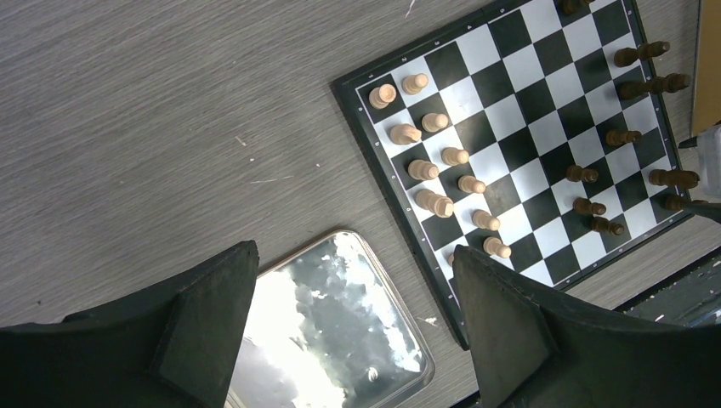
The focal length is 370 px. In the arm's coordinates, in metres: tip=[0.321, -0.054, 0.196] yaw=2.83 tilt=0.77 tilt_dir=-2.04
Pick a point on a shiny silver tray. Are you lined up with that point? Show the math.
Shiny silver tray: at (334, 353)
Spot straight below the gripper: (324, 202)
Offset right in the picture ~ 0.009 m
Offset up in the picture ~ -0.145 m
Picture right, in the arm's axes = (cos(yaw), sin(yaw)) = (cos(2.83), sin(2.83)) = (-0.952, 0.307)
Picture up, in the arm's axes = (-sin(yaw), cos(yaw)) = (-0.307, -0.952)
Move = offset right * picture right + offset up * picture up = 0.009 * (-0.952, 0.307) + (-0.145) * (-0.307, -0.952) = (0.036, 0.141) m
New position = tip + move = (0.321, -0.054) + (0.036, 0.141) = (0.357, 0.087) m
Length of the move = sqrt(0.036**2 + 0.141**2) = 0.146 m
Lined up (within 0.02 m)? 0.146 >= 0.02, so no
